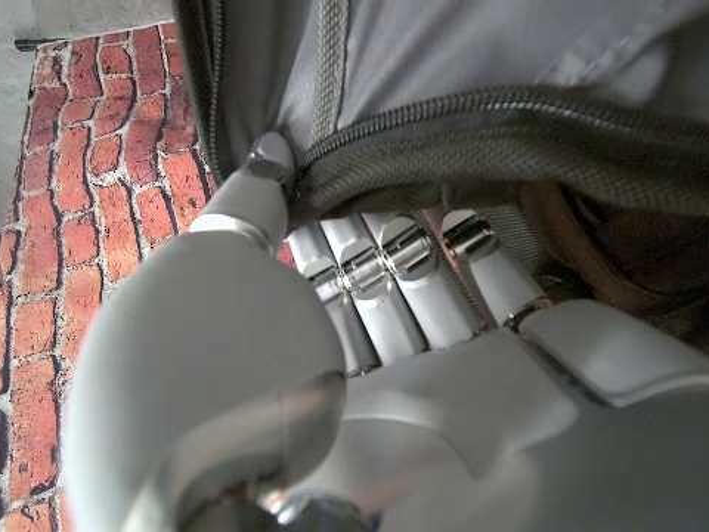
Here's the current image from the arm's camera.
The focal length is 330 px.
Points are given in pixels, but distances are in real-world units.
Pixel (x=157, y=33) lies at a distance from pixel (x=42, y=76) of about 25.6 cm.
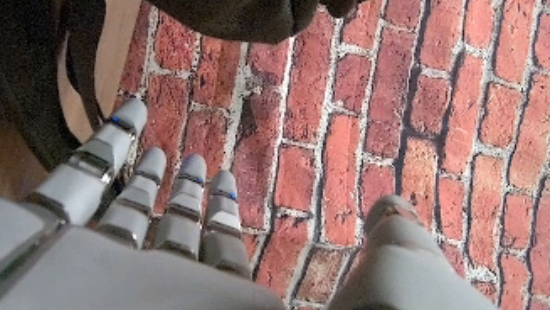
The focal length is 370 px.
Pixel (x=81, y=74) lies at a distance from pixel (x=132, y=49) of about 31.4 cm.
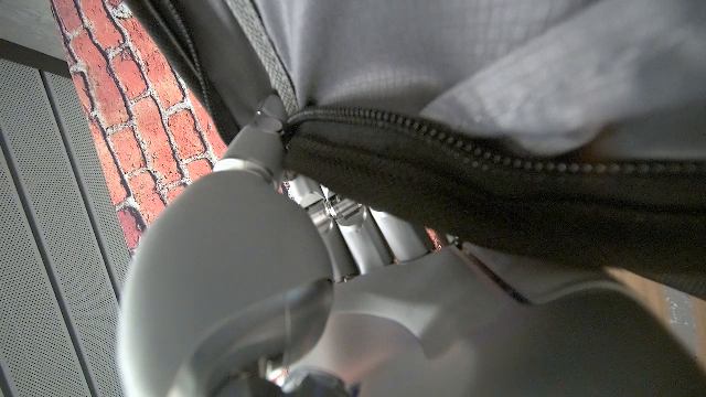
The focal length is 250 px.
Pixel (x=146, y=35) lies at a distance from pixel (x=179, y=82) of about 9.9 cm.
